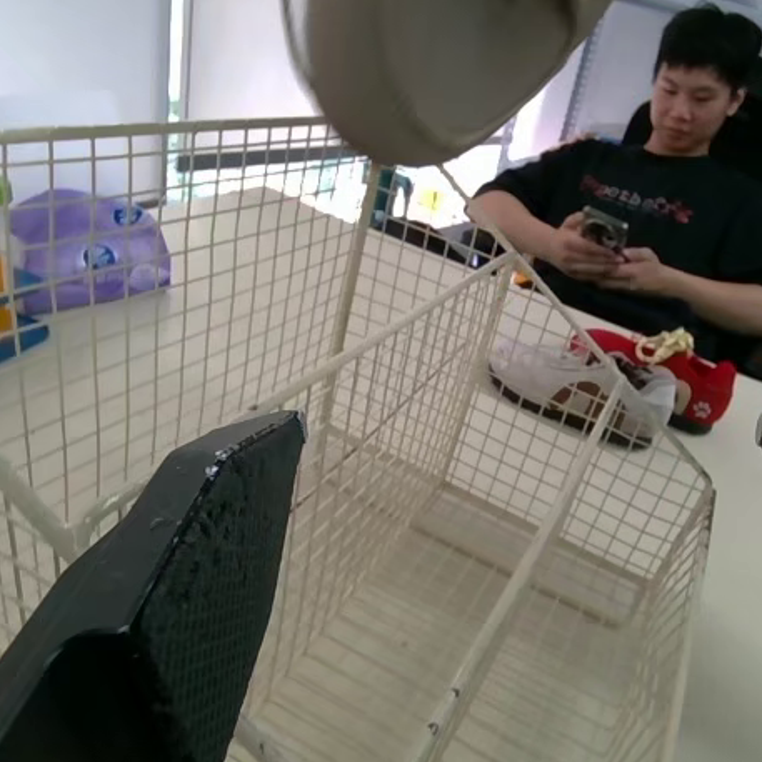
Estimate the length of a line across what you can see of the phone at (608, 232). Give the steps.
Physical size: about 6.8 cm
Edge pixels: (586, 222), (626, 240)
Size in the image = sqrt((626 - 586)^2 + (240 - 222)^2) = 44 px
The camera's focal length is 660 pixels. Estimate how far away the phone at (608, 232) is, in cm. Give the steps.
Distance from the camera = focal length * physical size / size in the image = 660 * 6.8 / 44 = 102.0 cm
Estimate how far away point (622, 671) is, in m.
0.36
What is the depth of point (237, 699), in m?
0.07
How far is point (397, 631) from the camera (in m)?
0.34
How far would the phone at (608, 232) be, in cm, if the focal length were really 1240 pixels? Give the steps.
Distance from the camera = focal length * physical size / size in the image = 1240 * 6.8 / 44 = 191.6 cm
